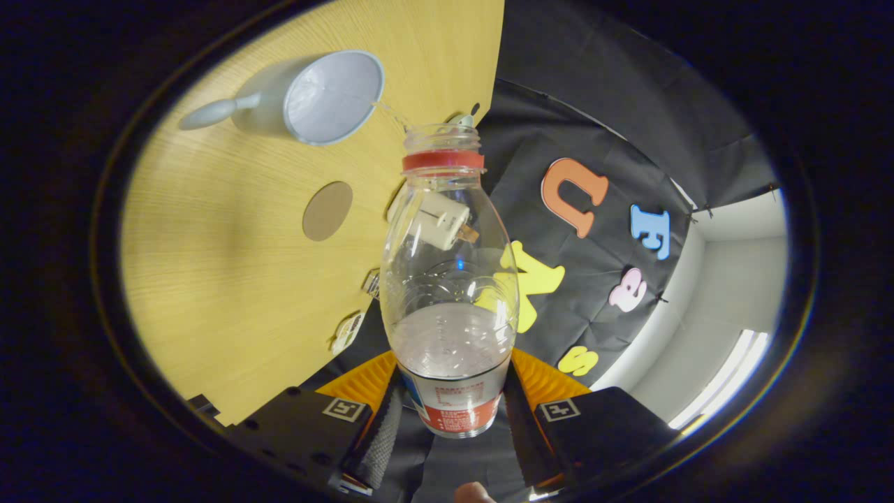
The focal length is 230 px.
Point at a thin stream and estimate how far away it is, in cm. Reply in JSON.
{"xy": [392, 113], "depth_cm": 30.4}
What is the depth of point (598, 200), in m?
0.872
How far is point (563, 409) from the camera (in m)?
0.063
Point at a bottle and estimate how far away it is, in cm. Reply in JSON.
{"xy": [449, 279], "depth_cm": 8.6}
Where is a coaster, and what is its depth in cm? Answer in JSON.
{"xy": [327, 211], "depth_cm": 32.8}
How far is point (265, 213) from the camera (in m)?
0.202
